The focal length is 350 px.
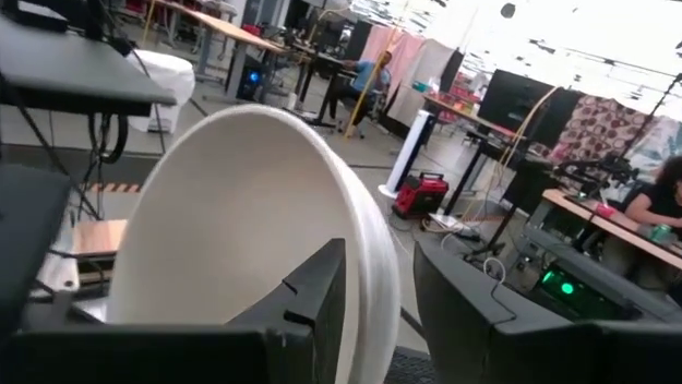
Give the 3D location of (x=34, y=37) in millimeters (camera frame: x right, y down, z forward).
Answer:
(-726, -365, 838)

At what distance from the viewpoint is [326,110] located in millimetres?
4810

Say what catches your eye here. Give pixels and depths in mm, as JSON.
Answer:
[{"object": "seated person", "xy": [672, 204], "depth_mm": 2299}]

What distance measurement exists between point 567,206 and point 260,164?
8.460ft

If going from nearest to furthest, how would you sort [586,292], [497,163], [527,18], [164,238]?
[164,238], [586,292], [497,163], [527,18]

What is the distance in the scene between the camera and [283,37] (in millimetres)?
4438

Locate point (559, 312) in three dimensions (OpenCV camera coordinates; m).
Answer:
(1.331, 0.735, 2.106)

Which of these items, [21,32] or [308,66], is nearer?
[21,32]

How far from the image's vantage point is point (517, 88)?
2805 mm

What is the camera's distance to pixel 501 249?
2889mm

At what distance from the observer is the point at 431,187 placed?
10.346ft

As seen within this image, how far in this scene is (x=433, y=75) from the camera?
4.479 m

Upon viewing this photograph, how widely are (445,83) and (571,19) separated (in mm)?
1430

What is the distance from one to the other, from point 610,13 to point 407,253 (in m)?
3.294

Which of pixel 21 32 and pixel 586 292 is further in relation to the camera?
pixel 586 292

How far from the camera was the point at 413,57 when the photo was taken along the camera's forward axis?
14.839 feet

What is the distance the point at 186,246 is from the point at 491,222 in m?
3.468

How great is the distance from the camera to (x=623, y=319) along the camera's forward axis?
6.239ft
